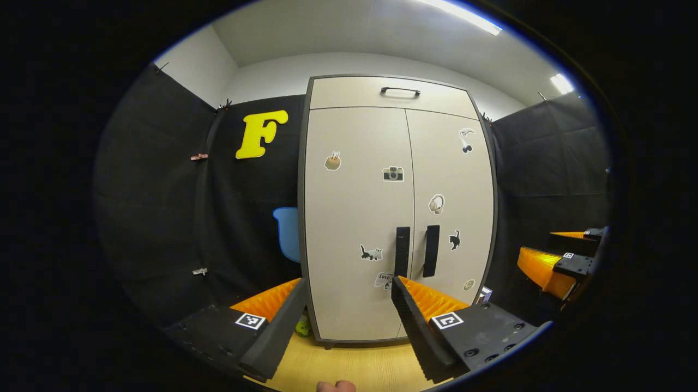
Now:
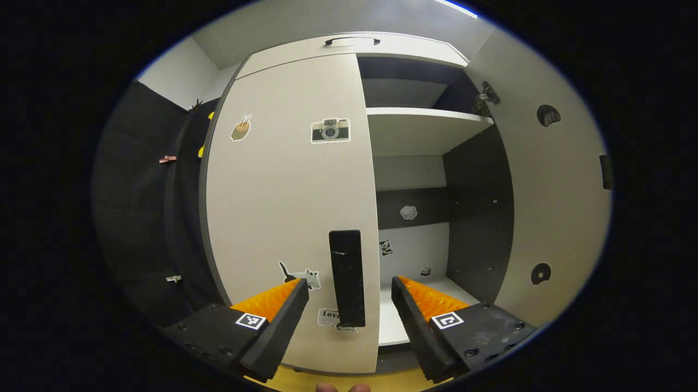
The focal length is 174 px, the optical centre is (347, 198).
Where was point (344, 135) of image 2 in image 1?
[400, 178]
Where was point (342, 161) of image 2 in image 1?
[399, 192]
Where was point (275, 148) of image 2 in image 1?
[361, 180]
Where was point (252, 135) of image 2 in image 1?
[343, 168]
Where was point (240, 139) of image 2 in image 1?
[333, 169]
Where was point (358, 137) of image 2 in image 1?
[407, 180]
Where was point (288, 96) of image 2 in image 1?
[364, 143]
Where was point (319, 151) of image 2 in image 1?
[387, 187]
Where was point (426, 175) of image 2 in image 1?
hidden
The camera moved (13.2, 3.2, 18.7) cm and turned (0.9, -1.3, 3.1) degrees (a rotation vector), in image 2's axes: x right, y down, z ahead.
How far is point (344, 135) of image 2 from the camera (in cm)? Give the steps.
In image 1: (400, 178)
Lens distortion: too large to triangulate
Depth by eye ≈ 20.0 cm
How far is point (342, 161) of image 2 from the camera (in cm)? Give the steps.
In image 1: (399, 192)
Lens distortion: small
Corrected for the turn = (399, 192) rotated by (-0.9, 1.3, -3.1) degrees = (403, 192)
Parallax in x = 403 - 342 = 61 px
Pixels from centre = 403 - 347 = 56 px
Depth = (focal length * move right - pixels from centre * move ahead) / parallax = (174 * 13.2 - 56 * 18.7) / 61 = (2296.8 - 1047.2) / 61 = 1249.6 / 61 = 20.5 cm
